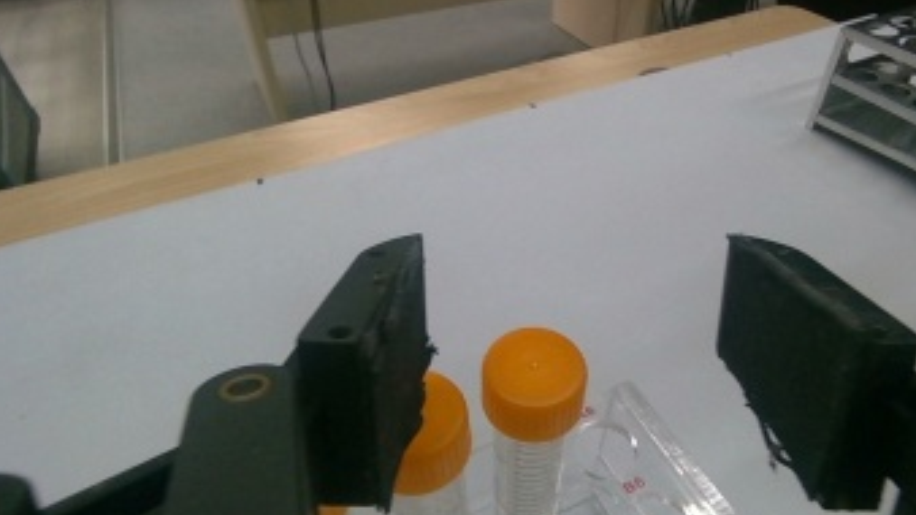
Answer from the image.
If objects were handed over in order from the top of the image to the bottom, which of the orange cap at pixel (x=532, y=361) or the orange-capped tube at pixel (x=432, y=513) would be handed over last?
The orange-capped tube
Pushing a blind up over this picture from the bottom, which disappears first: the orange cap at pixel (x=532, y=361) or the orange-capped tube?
The orange-capped tube
